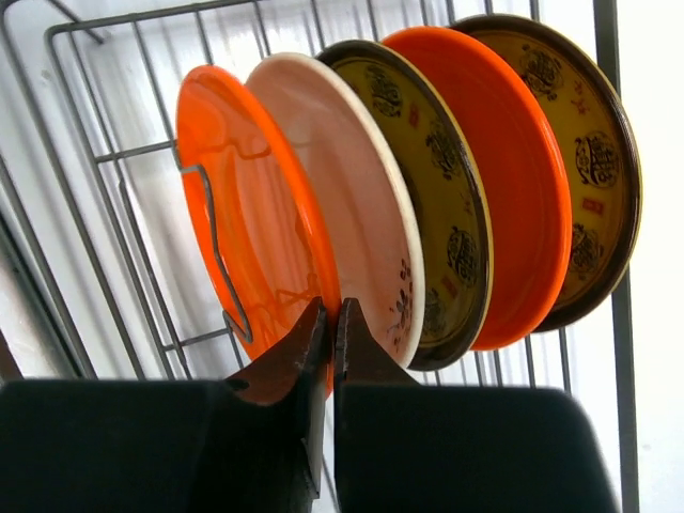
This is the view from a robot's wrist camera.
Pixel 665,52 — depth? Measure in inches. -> 11.7 in.
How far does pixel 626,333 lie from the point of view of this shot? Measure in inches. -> 13.5 in.
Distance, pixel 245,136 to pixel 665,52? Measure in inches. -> 12.3 in.
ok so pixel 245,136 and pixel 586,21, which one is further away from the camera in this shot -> Pixel 586,21.
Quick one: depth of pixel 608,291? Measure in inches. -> 6.3 in.
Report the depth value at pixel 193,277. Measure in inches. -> 10.1 in.
